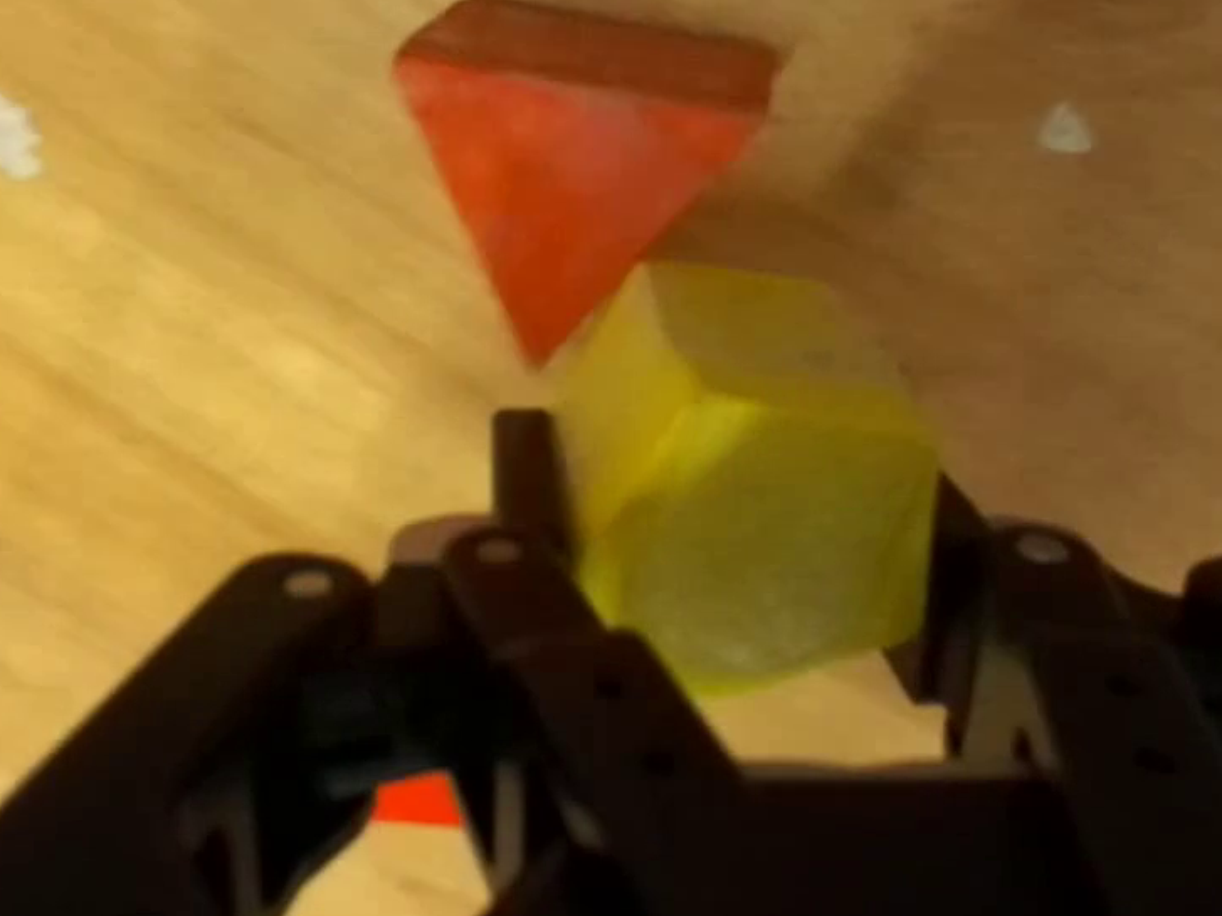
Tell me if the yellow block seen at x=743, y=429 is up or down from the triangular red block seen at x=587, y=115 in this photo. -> Down
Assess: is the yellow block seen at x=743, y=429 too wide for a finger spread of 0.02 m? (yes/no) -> Yes
